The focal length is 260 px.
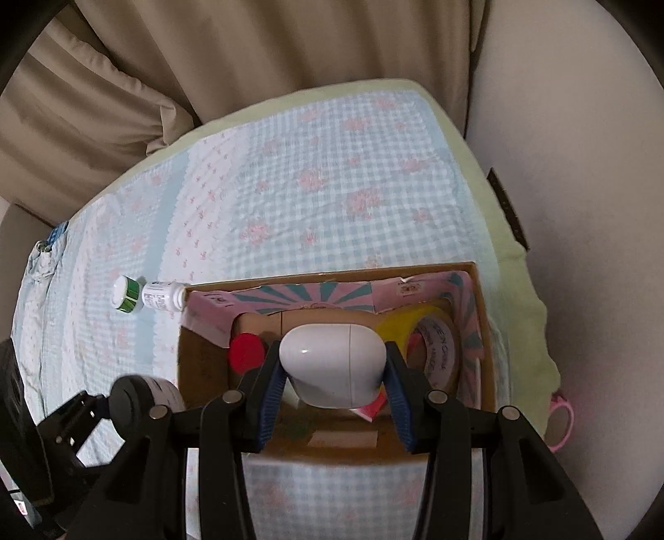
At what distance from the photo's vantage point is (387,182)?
14.13 inches

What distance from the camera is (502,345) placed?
25.2 cm

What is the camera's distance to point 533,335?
10.17 inches

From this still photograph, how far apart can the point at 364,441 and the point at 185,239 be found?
17.48 inches

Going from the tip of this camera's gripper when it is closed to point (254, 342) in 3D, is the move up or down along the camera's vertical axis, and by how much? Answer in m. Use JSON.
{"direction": "down", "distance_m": 0.032}

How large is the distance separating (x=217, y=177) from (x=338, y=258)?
0.327m

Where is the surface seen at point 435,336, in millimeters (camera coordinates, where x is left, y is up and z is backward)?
(-112, -57, -255)

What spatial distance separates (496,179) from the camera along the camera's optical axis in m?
0.529

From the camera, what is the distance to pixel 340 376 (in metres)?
0.099

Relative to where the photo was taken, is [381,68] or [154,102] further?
[381,68]

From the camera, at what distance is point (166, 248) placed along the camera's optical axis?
0.429 metres

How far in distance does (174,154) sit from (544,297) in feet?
3.247

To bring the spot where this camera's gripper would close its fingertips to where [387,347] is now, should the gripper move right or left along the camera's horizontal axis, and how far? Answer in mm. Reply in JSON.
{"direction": "right", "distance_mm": 24}

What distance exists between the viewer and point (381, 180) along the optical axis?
36.3 centimetres

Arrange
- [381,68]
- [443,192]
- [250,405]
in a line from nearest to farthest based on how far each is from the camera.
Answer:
[250,405]
[443,192]
[381,68]

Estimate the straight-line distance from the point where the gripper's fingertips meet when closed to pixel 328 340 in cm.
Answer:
3.2

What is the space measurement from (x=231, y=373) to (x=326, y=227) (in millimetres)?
242

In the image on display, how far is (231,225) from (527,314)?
18.79 inches

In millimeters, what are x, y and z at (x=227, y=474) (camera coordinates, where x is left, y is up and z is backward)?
(25, -45, -44)

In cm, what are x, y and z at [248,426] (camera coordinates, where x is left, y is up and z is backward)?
(2.5, -4.3, -6.5)

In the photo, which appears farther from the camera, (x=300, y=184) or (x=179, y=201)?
(x=179, y=201)

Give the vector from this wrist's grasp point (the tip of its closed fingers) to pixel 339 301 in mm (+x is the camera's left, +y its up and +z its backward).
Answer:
(-7, 16, -153)

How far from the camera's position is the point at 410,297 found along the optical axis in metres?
0.269

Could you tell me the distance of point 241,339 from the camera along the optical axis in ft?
0.949

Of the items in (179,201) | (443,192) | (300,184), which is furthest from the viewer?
(179,201)

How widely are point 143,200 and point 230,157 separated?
294 millimetres
